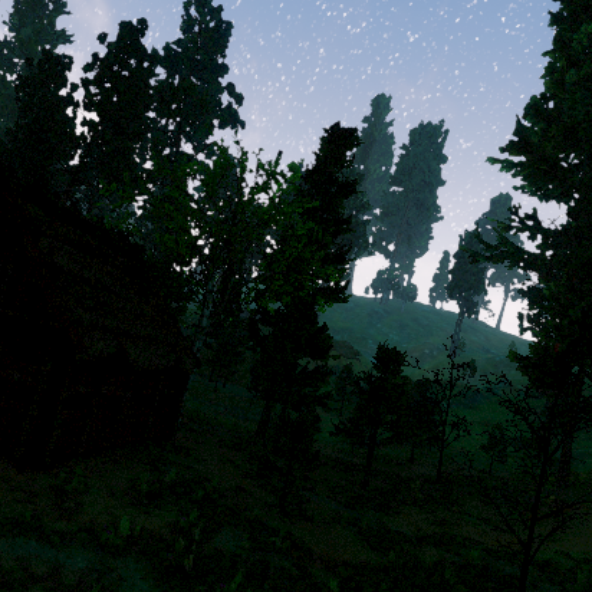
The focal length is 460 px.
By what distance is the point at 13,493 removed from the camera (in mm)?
9153

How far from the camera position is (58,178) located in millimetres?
60254

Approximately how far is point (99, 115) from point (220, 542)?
60.5 meters

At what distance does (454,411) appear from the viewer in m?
55.6

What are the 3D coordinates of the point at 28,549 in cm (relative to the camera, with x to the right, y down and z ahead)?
(-462, 434, 723)

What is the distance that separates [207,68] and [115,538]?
241 ft

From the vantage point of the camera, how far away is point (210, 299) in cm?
2264

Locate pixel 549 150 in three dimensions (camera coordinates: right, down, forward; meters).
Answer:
(28.60, -16.94, 58.45)

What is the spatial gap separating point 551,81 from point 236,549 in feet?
216

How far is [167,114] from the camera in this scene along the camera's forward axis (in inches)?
2476

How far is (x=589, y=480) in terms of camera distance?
2522 cm

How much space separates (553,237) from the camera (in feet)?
212

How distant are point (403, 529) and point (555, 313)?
1512 centimetres

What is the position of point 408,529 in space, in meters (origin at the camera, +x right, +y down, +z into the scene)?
(3.49, 7.60, 15.56)

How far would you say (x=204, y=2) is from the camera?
69.9 m

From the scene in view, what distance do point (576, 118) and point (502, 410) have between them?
111ft

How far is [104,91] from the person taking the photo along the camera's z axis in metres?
54.1
